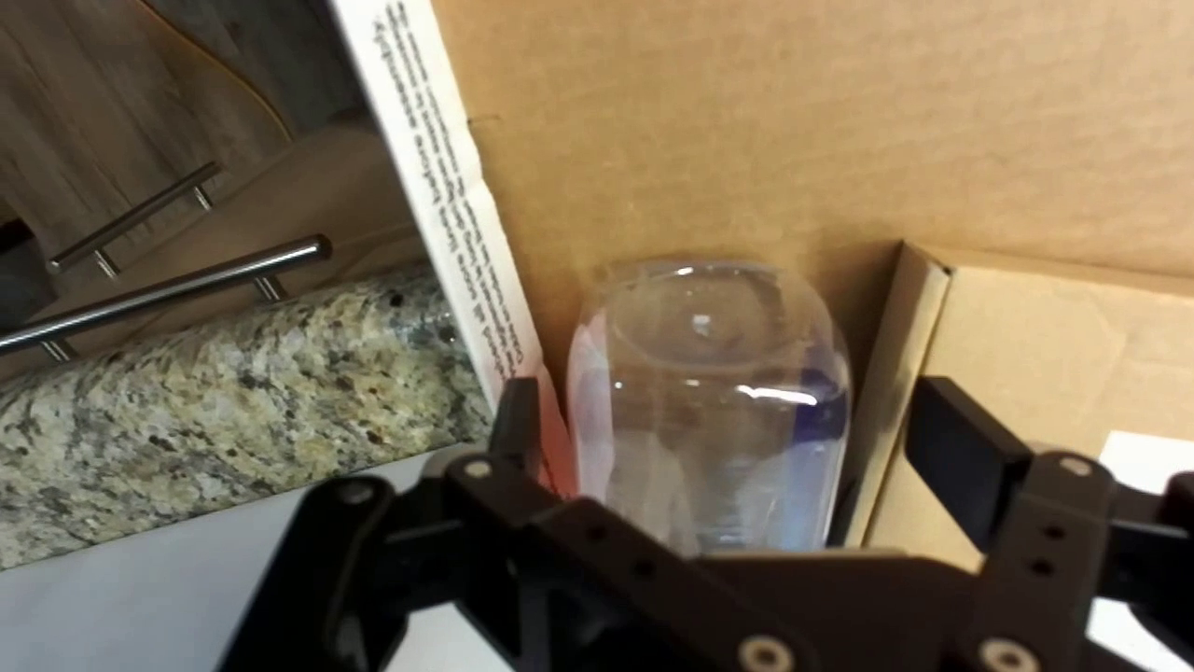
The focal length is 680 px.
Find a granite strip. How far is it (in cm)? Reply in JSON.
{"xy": [304, 390], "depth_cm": 22.3}
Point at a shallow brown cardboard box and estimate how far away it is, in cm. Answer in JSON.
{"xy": [1059, 339], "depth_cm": 15.3}
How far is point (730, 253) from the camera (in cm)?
17.7
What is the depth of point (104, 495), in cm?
25.9
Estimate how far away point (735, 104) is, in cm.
15.8
